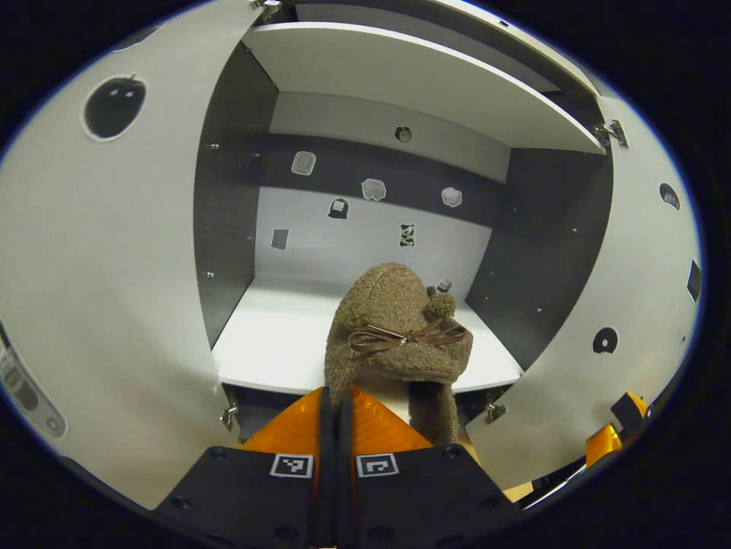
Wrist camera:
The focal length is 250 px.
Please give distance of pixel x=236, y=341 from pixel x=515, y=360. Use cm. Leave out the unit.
51.1

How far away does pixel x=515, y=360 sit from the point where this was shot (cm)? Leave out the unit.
40.1

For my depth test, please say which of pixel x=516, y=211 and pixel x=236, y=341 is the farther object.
pixel x=516, y=211

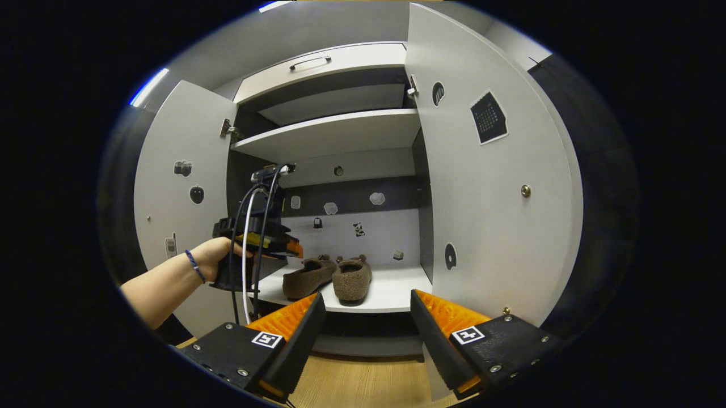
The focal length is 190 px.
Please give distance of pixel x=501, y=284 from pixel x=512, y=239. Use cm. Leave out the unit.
4.5

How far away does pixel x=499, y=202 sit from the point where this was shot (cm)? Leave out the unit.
11.2

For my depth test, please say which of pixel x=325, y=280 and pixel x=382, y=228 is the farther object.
pixel x=382, y=228

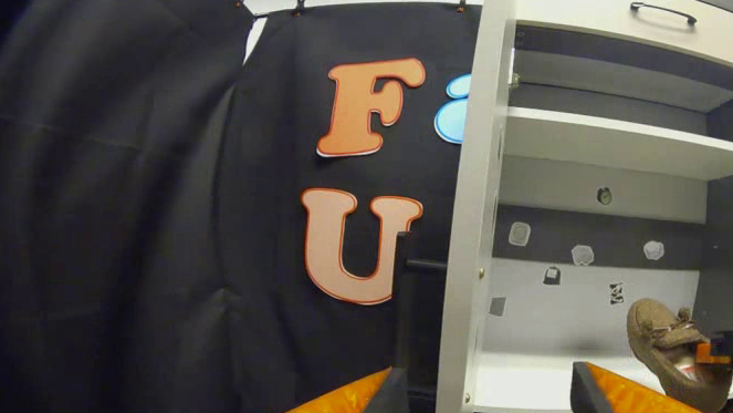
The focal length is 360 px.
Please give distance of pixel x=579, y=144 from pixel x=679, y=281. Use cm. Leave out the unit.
46.0

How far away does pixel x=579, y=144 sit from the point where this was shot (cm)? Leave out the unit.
50.3

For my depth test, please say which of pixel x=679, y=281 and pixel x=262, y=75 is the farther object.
pixel x=262, y=75

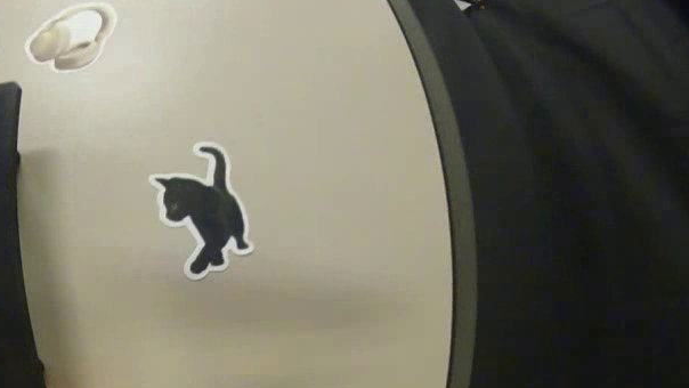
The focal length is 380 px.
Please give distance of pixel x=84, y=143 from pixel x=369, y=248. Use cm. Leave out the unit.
14.3

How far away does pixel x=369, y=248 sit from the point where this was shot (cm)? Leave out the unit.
17.2

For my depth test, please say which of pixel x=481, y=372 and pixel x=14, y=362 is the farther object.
pixel x=481, y=372

